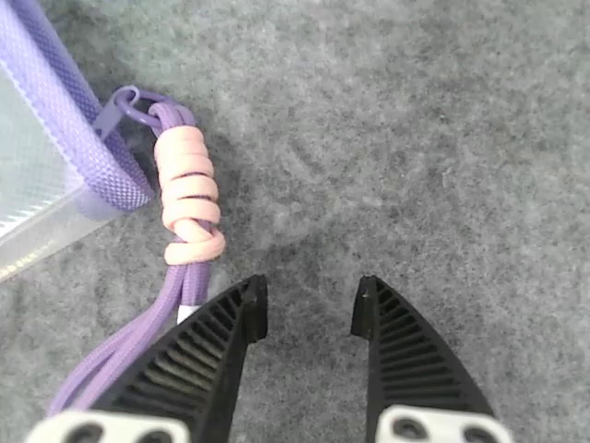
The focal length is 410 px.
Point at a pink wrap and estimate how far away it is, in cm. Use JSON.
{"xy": [191, 199], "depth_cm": 11.5}
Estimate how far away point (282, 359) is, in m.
0.13
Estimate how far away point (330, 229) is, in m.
0.14
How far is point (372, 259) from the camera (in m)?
0.14
